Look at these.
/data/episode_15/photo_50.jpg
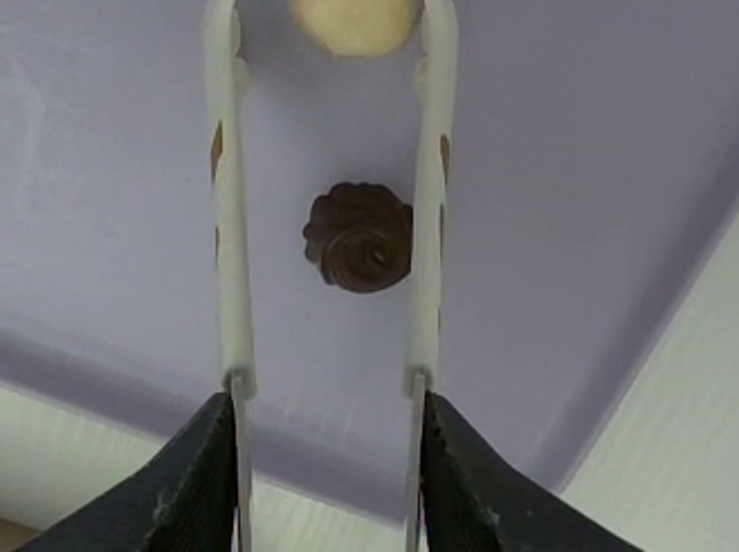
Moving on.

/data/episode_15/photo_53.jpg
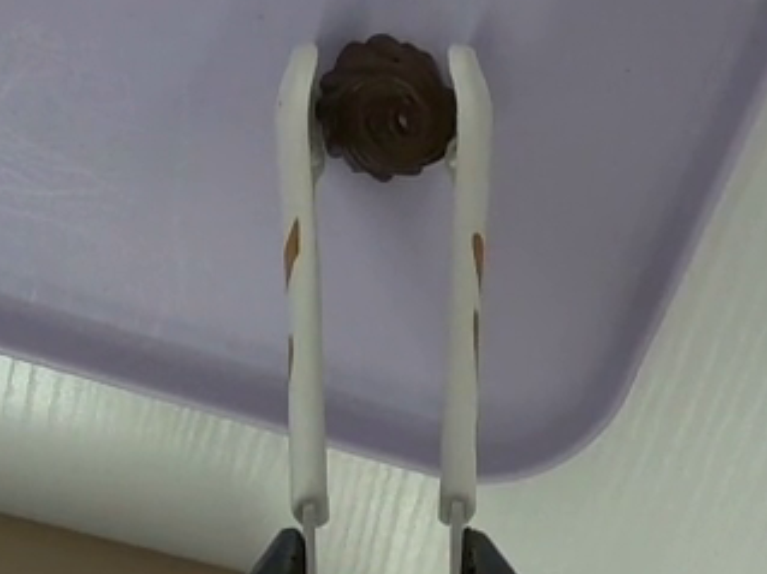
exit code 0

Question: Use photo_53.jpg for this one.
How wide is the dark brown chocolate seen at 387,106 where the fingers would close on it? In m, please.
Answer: 0.028m

